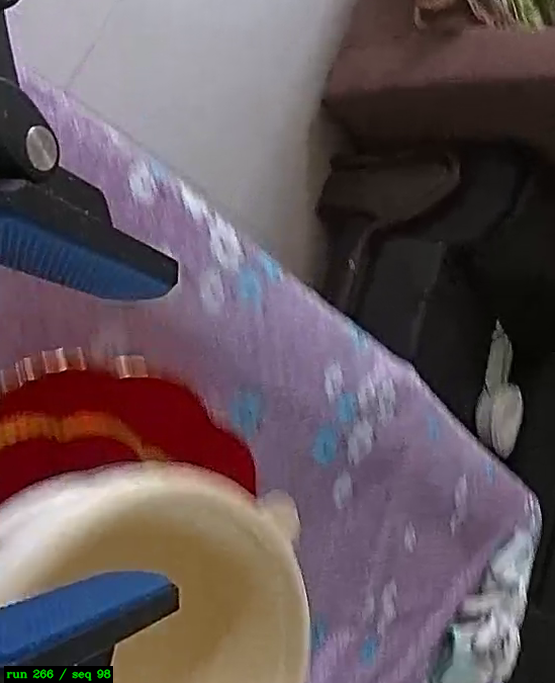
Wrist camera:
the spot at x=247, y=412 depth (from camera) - 32.3 cm.
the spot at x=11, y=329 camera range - 22.5 cm.
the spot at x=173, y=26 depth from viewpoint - 117.0 cm.
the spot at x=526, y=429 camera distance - 151.7 cm.
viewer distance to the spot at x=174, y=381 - 23.8 cm.
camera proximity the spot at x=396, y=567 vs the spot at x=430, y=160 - The spot at x=396, y=567.
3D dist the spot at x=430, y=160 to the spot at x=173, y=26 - 65.6 cm.
